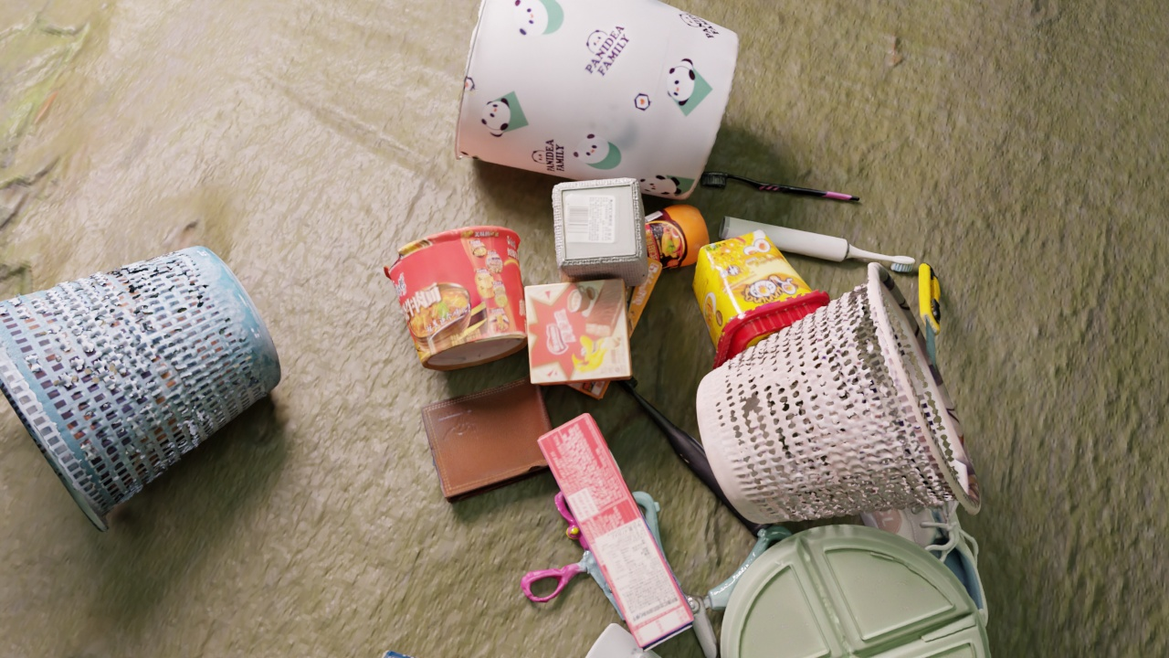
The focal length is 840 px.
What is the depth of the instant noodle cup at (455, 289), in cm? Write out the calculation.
Edges: (455, 229), (455, 369)
True span ≈ 13.8 cm
Span in the image = 369 - 229 = 140 px
Distance from the camera = focal length * true span / span in the image = 840 * 13.8 / 140 = 82.8 cm
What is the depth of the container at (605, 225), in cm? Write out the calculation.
Edges: (627, 177), (627, 286)
True span ≈ 10.3 cm
Span in the image = 286 - 177 = 109 px
Distance from the camera = focal length * true span / span in the image = 840 * 10.3 / 109 = 79.4 cm
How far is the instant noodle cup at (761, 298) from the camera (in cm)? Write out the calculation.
Edges: (712, 366), (829, 298)
True span ≈ 13.9 cm
Span in the image = sqrt((829 - 712)^2 + (366 - 298)^2) = 135 px
Distance from the camera = focal length * true span / span in the image = 840 * 13.9 / 135 = 86.5 cm
